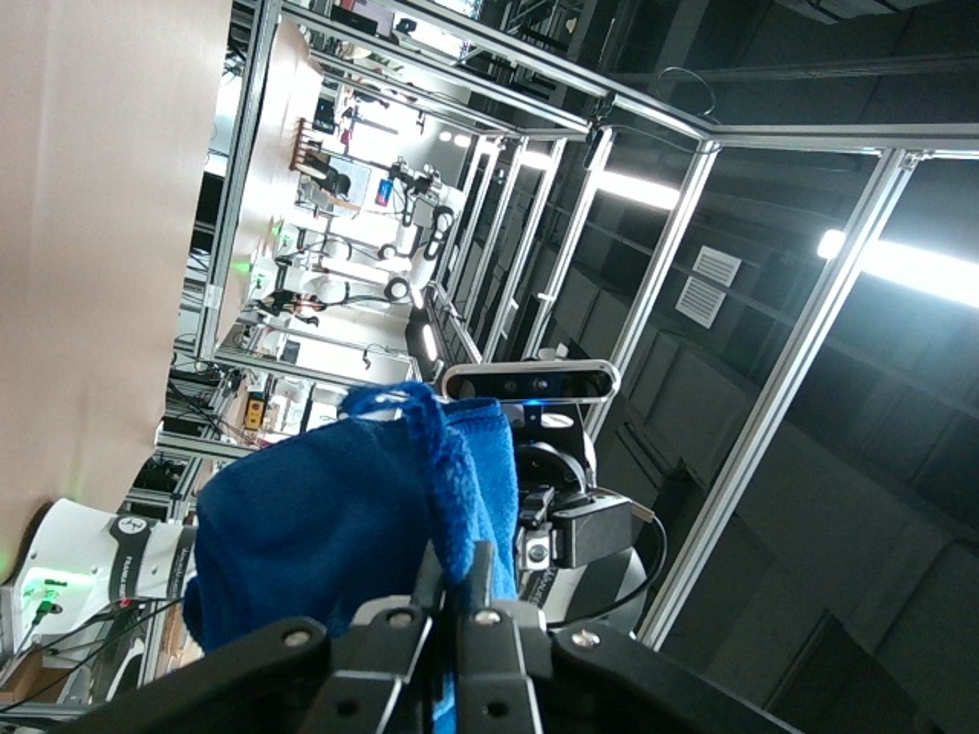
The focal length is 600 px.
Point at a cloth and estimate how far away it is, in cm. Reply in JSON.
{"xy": [317, 523], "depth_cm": 16.4}
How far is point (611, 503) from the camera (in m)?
0.332
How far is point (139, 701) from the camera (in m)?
0.092
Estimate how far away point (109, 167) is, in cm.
81.6
